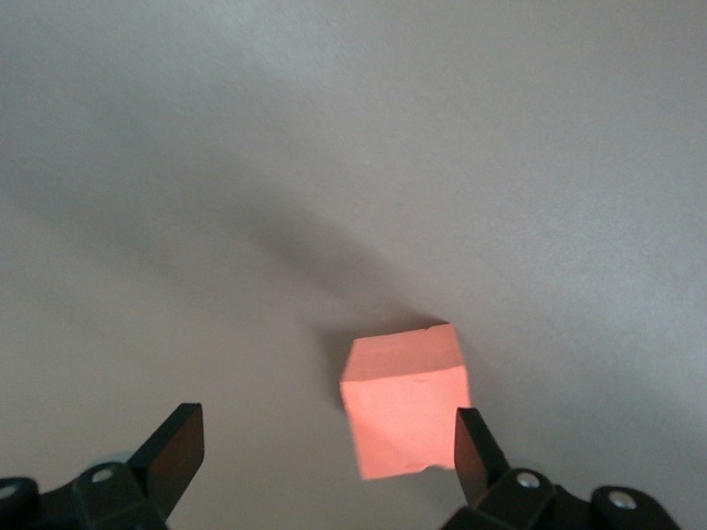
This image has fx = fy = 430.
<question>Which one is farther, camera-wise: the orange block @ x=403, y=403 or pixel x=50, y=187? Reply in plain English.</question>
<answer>Looking at the orange block @ x=403, y=403 and pixel x=50, y=187, the one further back is pixel x=50, y=187.</answer>
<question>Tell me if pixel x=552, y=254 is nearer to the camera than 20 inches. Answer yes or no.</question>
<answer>yes</answer>
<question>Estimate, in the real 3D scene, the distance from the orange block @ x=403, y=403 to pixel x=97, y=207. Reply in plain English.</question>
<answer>The distance of the orange block @ x=403, y=403 from pixel x=97, y=207 is about 9.1 inches.</answer>
